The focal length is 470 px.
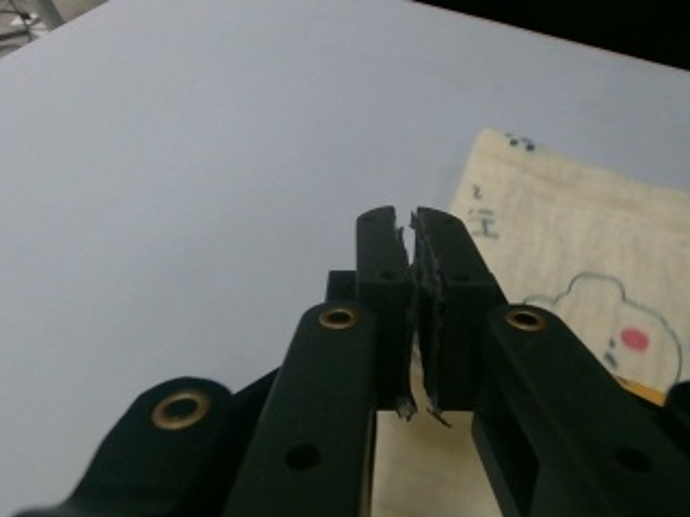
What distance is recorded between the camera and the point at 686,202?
0.175 meters

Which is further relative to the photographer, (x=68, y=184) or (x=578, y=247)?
(x=68, y=184)

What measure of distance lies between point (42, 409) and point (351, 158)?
0.156 m

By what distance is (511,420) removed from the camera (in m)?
0.072

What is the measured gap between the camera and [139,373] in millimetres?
169

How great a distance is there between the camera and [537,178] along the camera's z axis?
0.613 ft

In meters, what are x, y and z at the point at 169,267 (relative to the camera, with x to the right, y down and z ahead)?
(-0.071, 0.004, 0.195)

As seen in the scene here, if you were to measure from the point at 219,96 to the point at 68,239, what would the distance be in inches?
4.21

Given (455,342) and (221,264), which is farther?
(221,264)

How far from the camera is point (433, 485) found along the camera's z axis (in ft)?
0.443

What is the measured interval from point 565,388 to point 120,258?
0.187 m

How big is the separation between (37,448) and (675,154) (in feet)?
0.918

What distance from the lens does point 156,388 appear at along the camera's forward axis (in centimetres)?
6.5

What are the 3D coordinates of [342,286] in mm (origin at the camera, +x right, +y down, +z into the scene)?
(0, 6, 97)

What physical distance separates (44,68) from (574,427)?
33.6 centimetres

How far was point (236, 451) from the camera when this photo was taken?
64mm

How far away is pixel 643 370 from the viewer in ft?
0.462

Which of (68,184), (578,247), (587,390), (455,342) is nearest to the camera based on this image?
(587,390)

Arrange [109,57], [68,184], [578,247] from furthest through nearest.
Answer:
1. [109,57]
2. [68,184]
3. [578,247]

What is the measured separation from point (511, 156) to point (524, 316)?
0.130 m

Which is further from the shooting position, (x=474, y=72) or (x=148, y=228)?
(x=474, y=72)

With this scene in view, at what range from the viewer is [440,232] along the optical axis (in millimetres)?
102

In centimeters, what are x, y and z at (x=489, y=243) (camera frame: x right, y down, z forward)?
(5.3, -0.6, 17.0)
